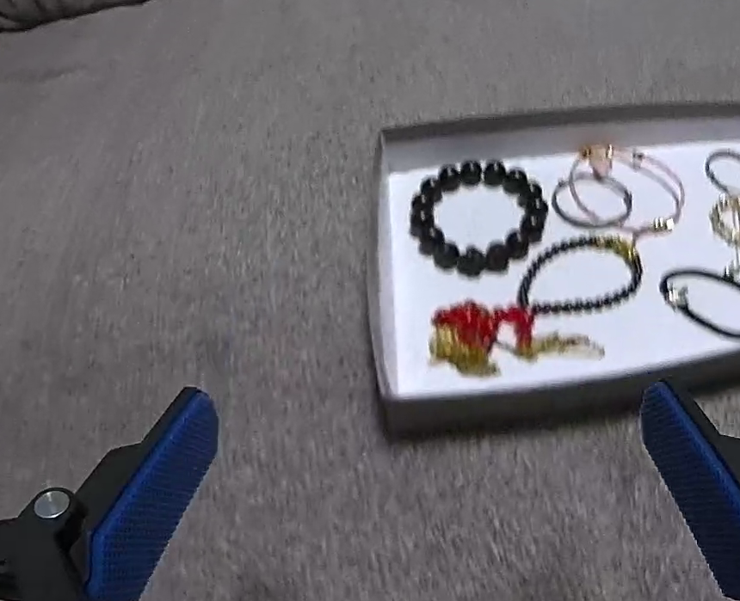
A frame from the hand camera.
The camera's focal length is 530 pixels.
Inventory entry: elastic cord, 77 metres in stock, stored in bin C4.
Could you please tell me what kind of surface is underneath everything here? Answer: Everything rests on a grey, fabric-like surface.
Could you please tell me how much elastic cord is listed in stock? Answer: 77 metres
the depth at the surface at (556, 388) in centimeters? Answer: 20.2 centimetres
What's the camera depth reading for the shallow grey tray at (629, 395) in centimeters? Answer: 21.2 centimetres
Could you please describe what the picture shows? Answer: It shows a shallow box with a white inside holding several bracelets, including a chunky black beaded one, plus a red and gold item, with blue-padded gripper fingers in the foreground.
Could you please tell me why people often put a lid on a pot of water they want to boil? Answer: A lid keeps heat in, so the water boils sooner.
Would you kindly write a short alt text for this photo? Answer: A shallow box of bracelets, seen between the two blue-padded fingers of a gripper.
How distant is the shallow grey tray at (629, 395) from the surface at (533, 545) in centimeters? Answer: 7.8 centimetres
